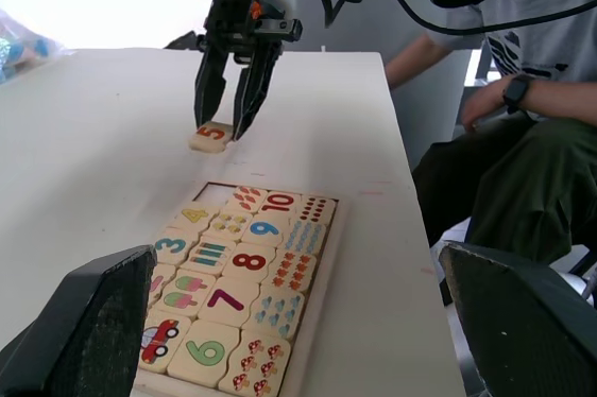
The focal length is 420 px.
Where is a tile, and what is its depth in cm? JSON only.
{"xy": [211, 136], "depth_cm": 34.6}
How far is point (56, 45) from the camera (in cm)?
74.8
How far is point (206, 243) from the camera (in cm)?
28.9
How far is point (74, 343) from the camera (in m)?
0.060
